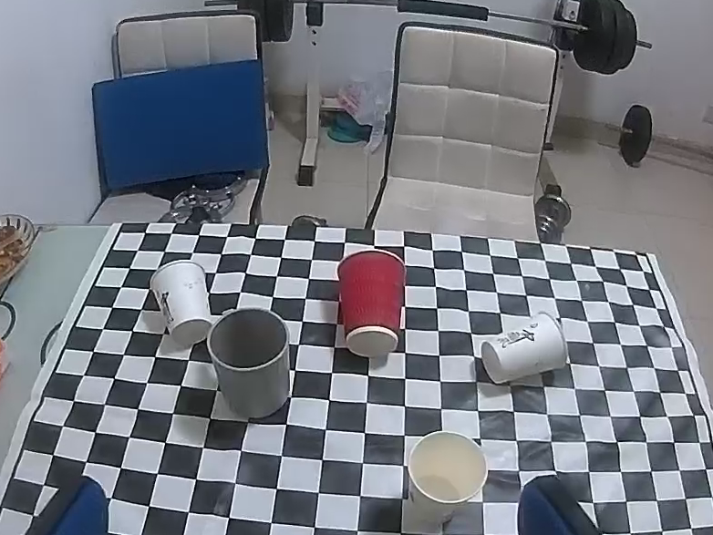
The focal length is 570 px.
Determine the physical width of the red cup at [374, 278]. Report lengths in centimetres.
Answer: ~7.8 cm
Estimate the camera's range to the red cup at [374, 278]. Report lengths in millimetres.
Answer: ~677 mm
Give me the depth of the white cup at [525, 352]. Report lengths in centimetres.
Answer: ~62.3 cm
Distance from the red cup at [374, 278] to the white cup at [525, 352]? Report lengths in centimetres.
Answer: ~20.2 cm
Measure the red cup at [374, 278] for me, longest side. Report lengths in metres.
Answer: ~0.134 m
